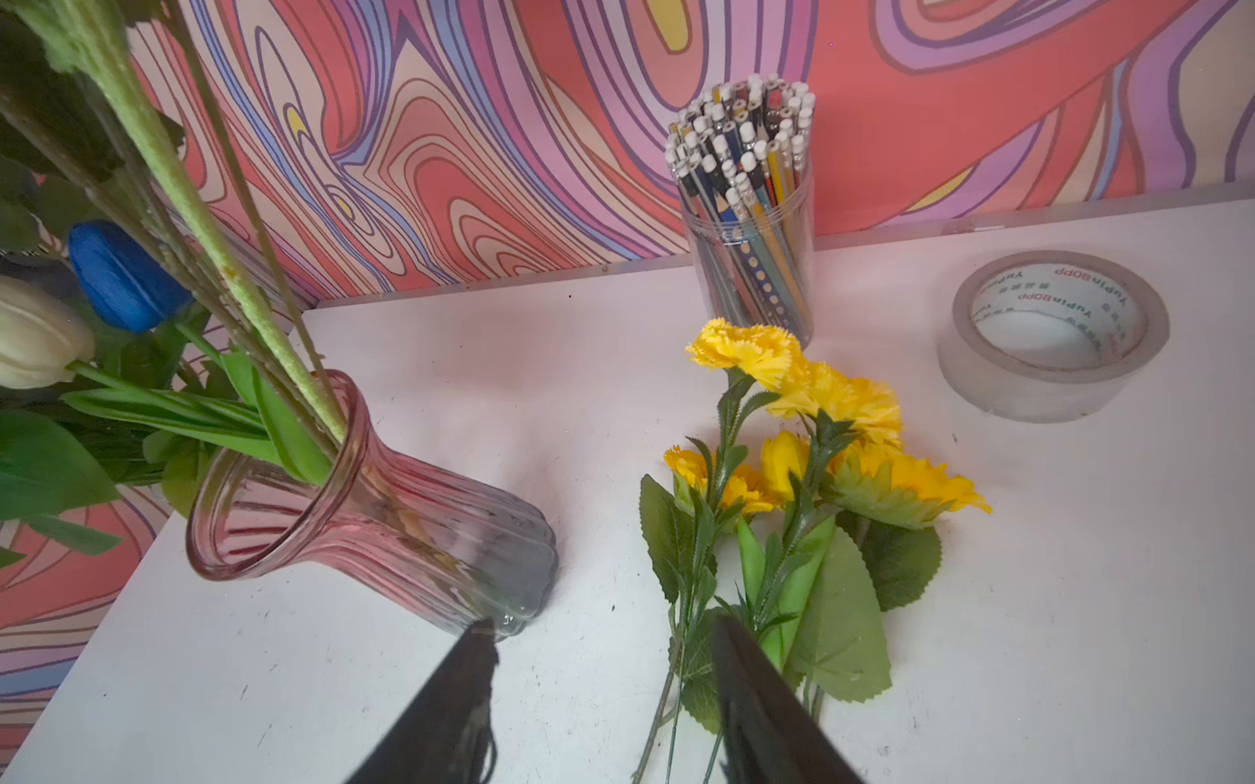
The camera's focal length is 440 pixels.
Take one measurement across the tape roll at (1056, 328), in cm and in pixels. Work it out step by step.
Real size ≈ 10.8 cm
Opposite edges: (1025, 421), (1083, 254)
Size in the image = √((1083 - 1025)² + (421 - 254)²) = 177 px
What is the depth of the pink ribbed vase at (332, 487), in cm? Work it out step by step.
Real size ≈ 21.9 cm
Opposite edges: (212, 462), (553, 535)
Size in the image = √((553 - 212)² + (535 - 462)²) = 349 px
Depth = focal length × real size / size in the image = 440 × 21.9 / 349 = 27.6 cm
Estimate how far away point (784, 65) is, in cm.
35.2
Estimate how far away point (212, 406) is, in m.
0.217
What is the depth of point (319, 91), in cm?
47.9
